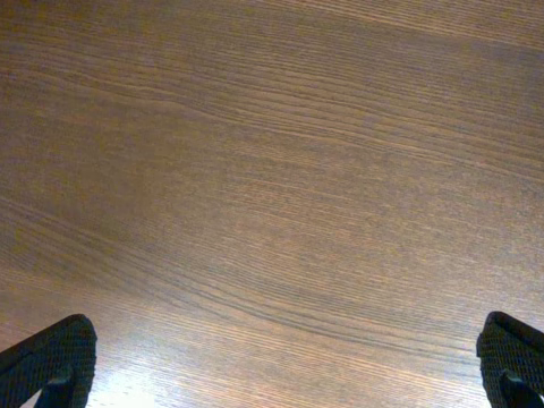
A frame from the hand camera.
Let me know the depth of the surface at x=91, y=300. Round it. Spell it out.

Thirty-five centimetres

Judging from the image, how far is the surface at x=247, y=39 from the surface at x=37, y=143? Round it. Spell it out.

Twenty-two centimetres

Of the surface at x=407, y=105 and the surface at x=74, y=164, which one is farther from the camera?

The surface at x=74, y=164

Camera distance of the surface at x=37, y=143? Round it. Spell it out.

Thirty-six centimetres

